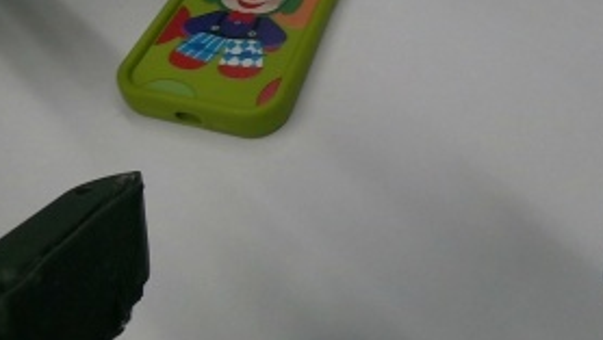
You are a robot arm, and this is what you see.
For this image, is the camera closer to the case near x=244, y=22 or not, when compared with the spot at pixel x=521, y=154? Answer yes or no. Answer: No
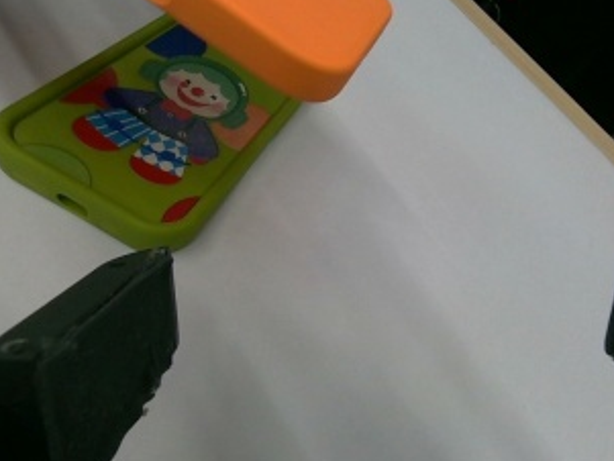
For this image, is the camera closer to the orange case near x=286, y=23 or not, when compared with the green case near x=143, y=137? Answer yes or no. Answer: Yes
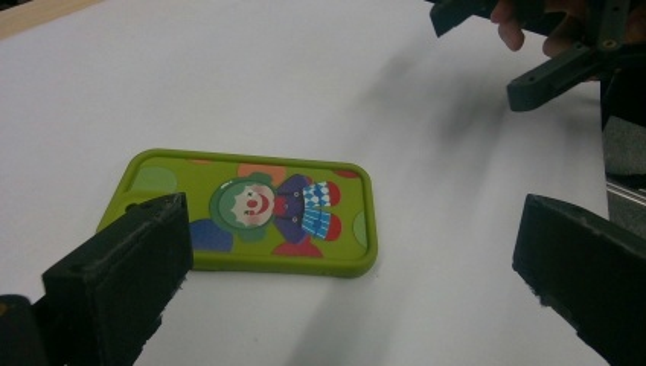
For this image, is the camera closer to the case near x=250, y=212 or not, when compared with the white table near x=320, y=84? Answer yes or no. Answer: Yes
